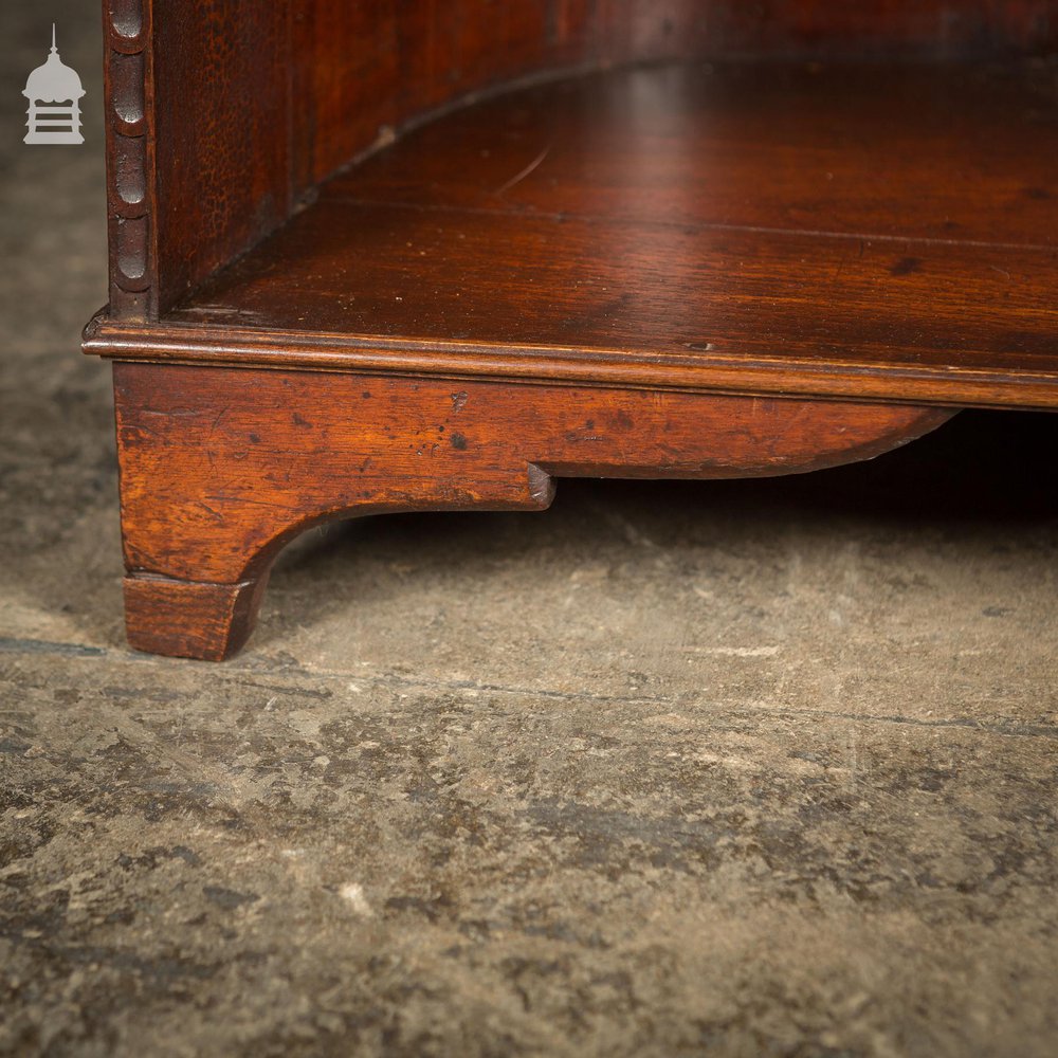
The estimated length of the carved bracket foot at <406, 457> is 0.330 m.
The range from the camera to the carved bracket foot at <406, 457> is 0.861 m.
